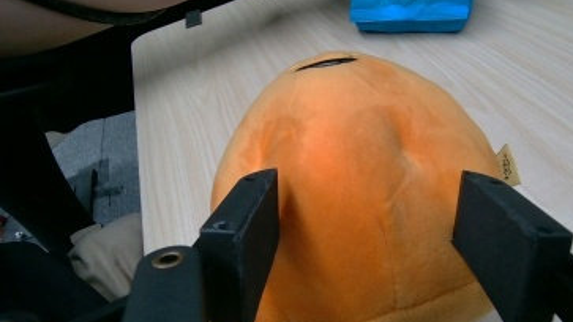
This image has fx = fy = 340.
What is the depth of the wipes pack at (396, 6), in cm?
30.9
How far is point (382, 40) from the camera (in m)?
0.342
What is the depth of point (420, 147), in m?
0.110
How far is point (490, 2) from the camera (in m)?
0.354
